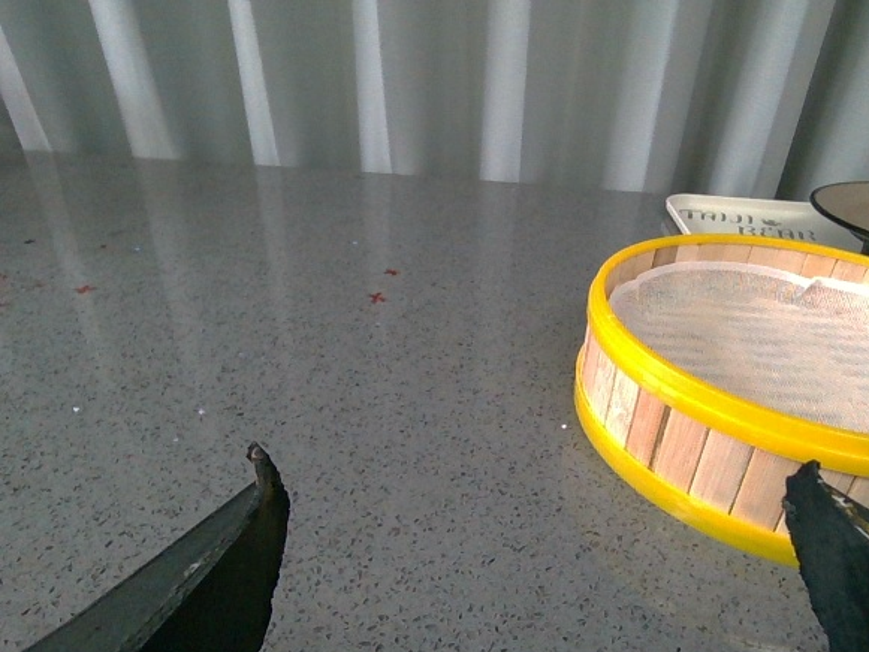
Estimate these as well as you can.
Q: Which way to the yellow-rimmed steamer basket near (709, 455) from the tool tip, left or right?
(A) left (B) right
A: (B) right
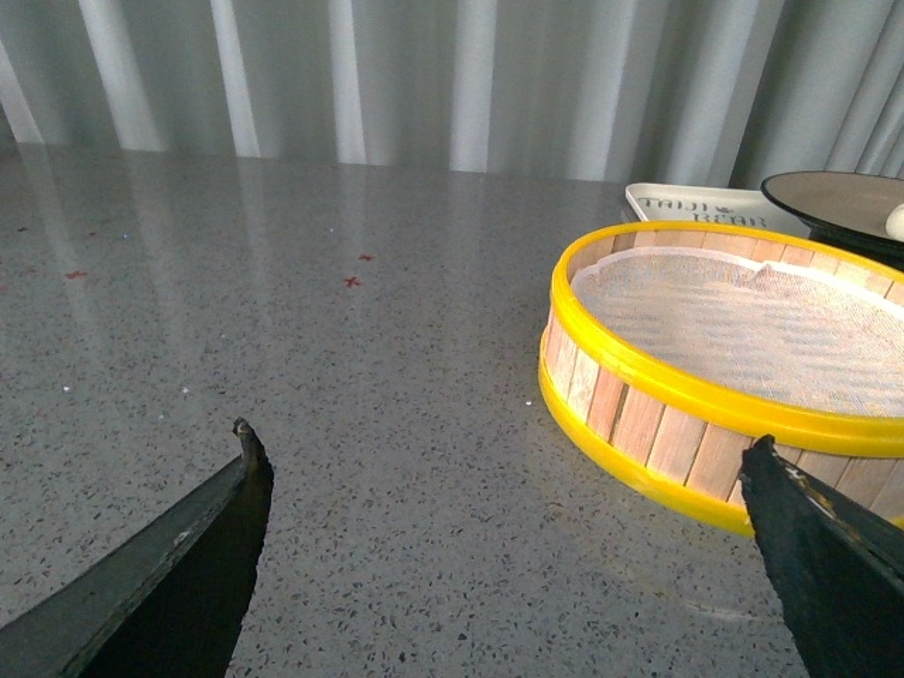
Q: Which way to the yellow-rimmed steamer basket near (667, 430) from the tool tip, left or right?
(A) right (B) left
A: (A) right
